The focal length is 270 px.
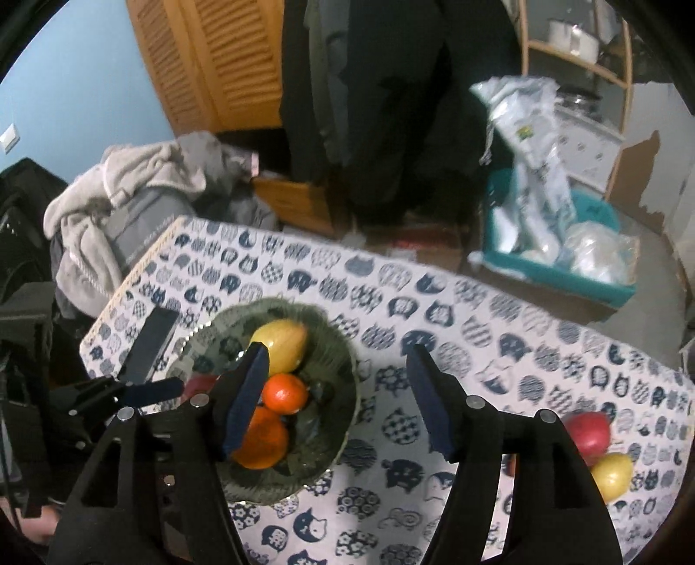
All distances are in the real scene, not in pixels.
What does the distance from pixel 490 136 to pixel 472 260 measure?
0.719 feet

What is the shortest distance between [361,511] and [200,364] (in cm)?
28.6

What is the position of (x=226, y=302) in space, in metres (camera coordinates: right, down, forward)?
(-0.173, 0.033, 0.401)

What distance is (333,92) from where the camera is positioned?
1.358 ft

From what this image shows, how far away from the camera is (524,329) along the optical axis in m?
0.267

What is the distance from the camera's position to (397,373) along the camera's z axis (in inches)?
10.41

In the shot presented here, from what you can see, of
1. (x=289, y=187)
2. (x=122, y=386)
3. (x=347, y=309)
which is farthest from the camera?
(x=289, y=187)

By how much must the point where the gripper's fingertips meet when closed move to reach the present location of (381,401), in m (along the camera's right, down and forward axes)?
(0.045, 0.085, 0.121)

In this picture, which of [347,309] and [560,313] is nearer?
[347,309]

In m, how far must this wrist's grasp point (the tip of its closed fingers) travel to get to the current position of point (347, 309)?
0.218

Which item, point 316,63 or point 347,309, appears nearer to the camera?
point 347,309

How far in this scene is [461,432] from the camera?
2.57 inches

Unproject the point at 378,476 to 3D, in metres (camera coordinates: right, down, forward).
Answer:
(0.040, 0.182, 0.199)

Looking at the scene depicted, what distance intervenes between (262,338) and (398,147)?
414 mm

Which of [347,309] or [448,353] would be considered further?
[347,309]

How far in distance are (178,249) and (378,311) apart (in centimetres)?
42.7

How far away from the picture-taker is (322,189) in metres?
0.770

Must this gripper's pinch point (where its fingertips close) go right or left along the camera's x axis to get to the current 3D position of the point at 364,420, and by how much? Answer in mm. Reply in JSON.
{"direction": "right", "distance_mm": 28}

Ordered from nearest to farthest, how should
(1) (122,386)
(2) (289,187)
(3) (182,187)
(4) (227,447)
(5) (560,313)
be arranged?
(4) (227,447)
(1) (122,386)
(5) (560,313)
(3) (182,187)
(2) (289,187)

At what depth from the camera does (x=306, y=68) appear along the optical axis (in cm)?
41.2

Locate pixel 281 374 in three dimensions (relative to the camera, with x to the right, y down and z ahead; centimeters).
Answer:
(-5.8, 9.9, 26.8)

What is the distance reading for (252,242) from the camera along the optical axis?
0.439 m

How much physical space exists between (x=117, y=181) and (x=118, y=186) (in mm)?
14

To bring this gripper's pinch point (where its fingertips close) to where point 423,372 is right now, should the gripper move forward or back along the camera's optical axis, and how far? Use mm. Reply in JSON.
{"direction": "back", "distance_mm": 32}

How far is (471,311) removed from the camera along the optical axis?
292 millimetres

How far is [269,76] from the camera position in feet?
1.730

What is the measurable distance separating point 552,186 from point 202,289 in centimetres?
69.2
